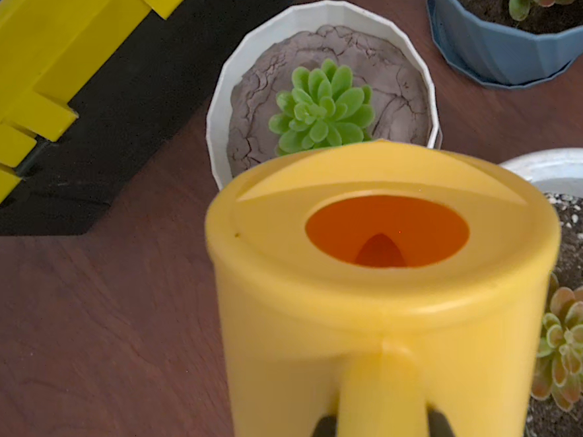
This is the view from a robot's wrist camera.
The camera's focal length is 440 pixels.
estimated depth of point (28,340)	48.2 cm
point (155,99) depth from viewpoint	37.6 cm
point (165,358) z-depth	43.0 cm
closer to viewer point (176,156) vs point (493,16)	point (493,16)
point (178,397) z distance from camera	42.3 cm
